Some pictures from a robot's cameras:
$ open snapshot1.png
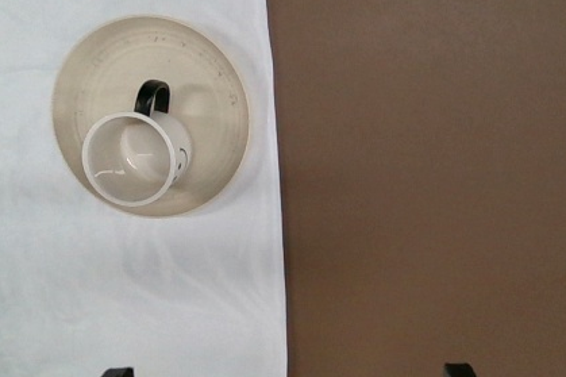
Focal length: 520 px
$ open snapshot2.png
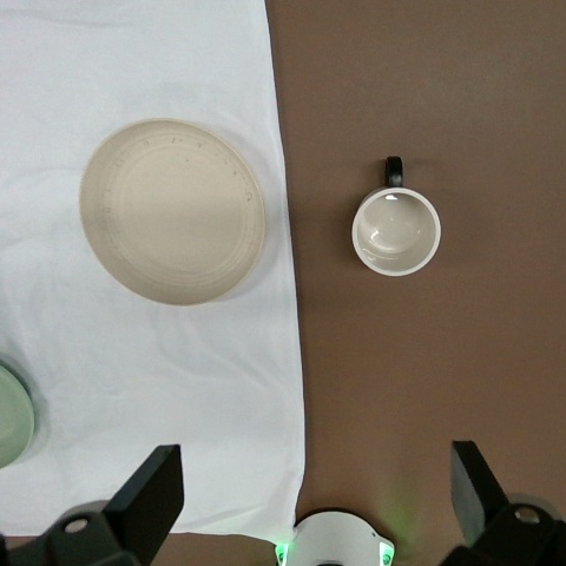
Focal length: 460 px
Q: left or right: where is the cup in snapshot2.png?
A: right
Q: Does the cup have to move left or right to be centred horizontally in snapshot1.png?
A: right
